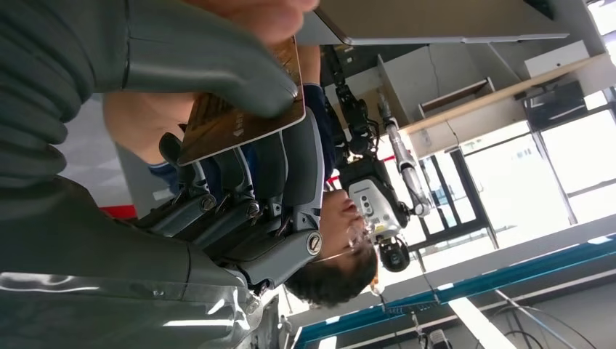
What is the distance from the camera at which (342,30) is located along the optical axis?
21.6cm

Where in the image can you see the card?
(240, 109)

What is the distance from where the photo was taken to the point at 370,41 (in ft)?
0.73

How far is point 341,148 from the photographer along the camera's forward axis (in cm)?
216.9
